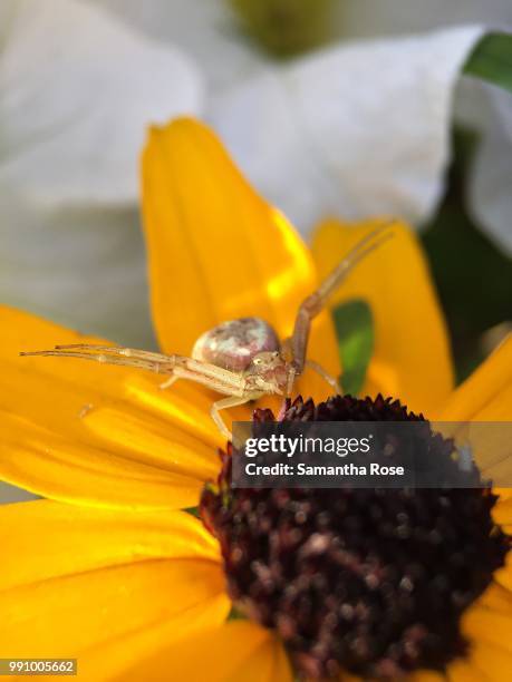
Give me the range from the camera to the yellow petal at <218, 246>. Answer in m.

0.07

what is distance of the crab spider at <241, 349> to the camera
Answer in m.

0.06

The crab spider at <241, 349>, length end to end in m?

0.02

